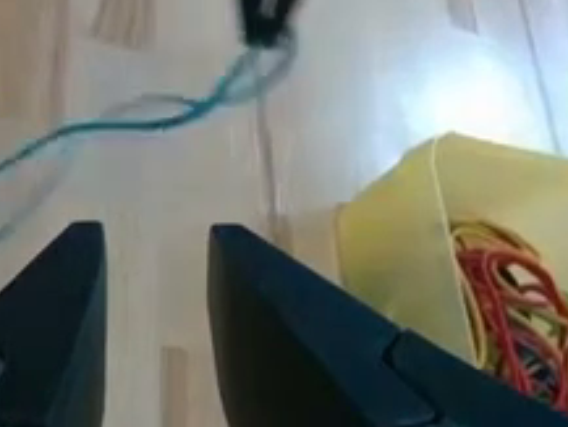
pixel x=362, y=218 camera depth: 39 centimeters
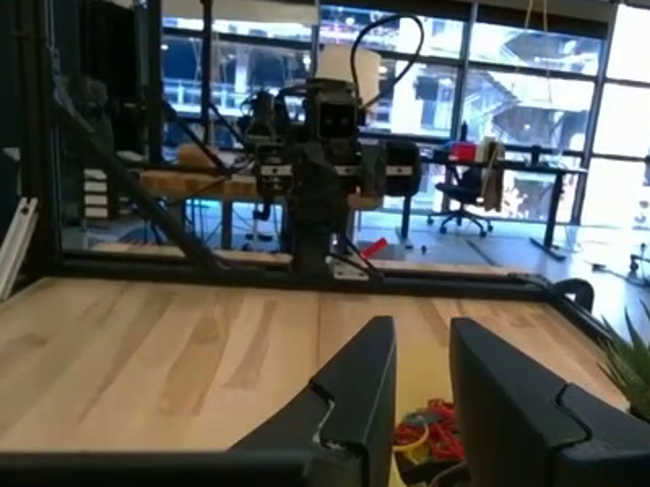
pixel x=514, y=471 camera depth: 7 centimeters
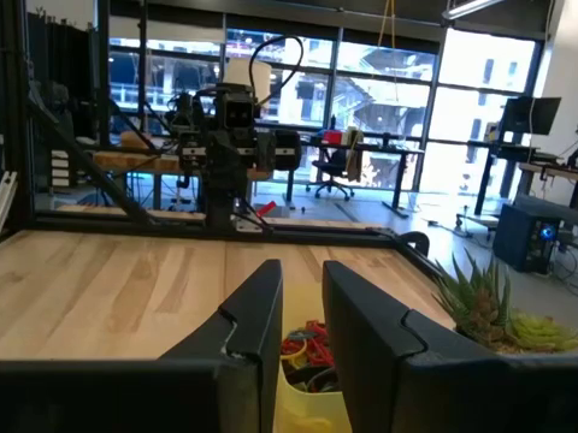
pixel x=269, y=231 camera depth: 78 centimeters
